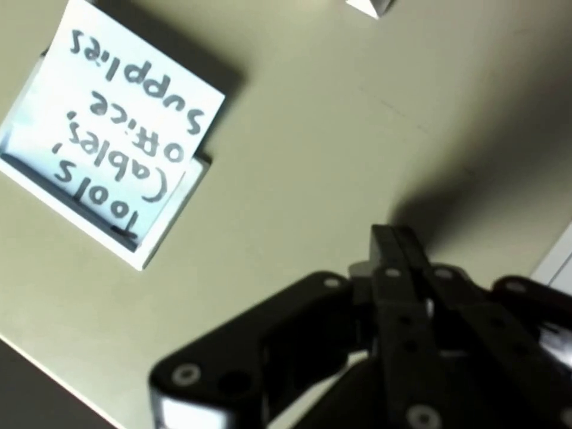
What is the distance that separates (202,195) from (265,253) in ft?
0.131

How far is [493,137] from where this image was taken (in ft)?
0.580

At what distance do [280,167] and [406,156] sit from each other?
0.179ft

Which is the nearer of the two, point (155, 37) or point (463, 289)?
point (463, 289)

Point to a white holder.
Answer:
[64,212]

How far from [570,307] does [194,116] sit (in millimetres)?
156

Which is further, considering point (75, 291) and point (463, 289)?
point (75, 291)

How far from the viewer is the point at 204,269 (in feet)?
0.664

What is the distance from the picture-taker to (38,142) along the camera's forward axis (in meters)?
0.216

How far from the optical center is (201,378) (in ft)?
0.282

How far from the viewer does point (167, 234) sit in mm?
207

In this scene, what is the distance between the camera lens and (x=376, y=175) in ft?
0.609

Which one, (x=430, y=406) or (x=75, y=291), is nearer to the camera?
(x=430, y=406)

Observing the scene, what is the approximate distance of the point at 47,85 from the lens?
209 millimetres

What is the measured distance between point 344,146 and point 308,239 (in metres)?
0.043

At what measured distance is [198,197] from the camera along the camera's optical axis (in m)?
0.203

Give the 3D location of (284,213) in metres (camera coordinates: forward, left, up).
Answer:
(0.193, 0.001, 0.000)

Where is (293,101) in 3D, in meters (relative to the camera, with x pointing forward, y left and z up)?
(0.194, -0.003, 0.050)

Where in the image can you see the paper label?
(117, 127)
